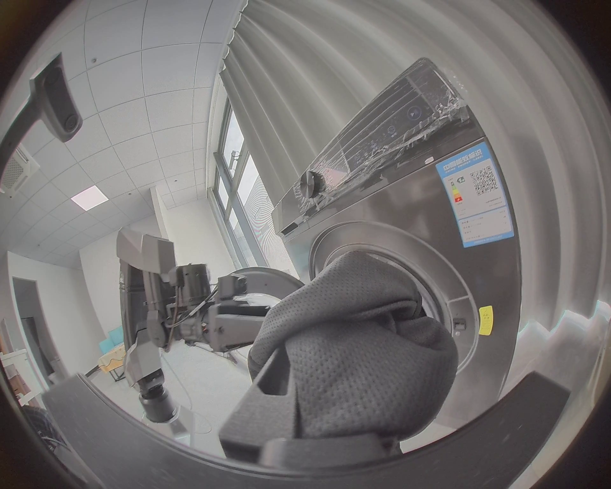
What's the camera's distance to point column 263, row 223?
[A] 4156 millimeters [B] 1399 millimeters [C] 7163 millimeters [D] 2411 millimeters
[D] 2411 millimeters
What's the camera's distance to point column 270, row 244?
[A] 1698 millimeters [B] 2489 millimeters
[B] 2489 millimeters
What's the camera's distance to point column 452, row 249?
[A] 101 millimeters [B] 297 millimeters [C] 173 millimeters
[C] 173 millimeters
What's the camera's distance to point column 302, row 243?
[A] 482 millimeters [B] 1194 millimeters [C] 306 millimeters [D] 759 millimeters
[A] 482 millimeters
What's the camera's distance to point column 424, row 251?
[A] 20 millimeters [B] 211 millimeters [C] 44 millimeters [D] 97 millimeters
[B] 211 millimeters
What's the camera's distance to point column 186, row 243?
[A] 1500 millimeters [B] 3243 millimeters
[B] 3243 millimeters
